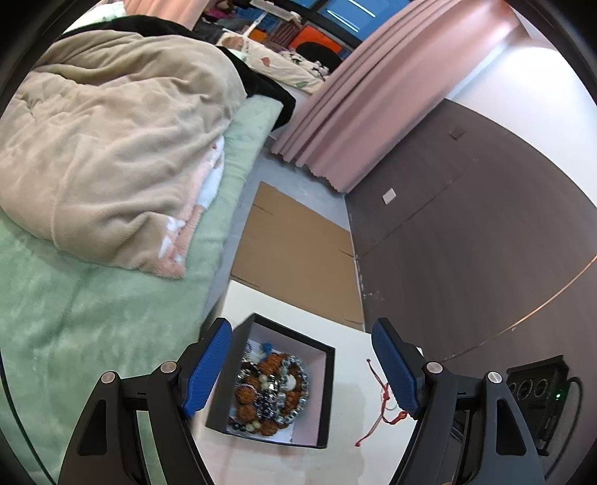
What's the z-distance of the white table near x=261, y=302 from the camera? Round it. The range from the camera to the white table near x=261, y=302 is 29 centimetres.
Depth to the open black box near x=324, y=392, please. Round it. Relative to the camera, the open black box near x=324, y=392 sits at a depth of 21 centimetres.
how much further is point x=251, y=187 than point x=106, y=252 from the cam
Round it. Behind point x=106, y=252, at a greater camera distance, sits point x=251, y=187, by 101 centimetres.
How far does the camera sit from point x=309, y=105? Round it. Point x=309, y=105 sits 119 centimetres from the camera.
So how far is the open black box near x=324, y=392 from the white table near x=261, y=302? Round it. distance from the open black box near x=324, y=392 to the white table near x=261, y=302 is roughly 14 centimetres
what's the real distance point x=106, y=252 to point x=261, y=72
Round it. Straight-line distance, point x=106, y=252 to point x=261, y=72: 152 centimetres.
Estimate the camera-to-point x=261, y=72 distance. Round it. From where the picture was taken, point x=261, y=72 is about 111 centimetres away.
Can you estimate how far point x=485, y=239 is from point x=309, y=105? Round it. As the crow flies, point x=309, y=105 to point x=485, y=239 is 121 centimetres.
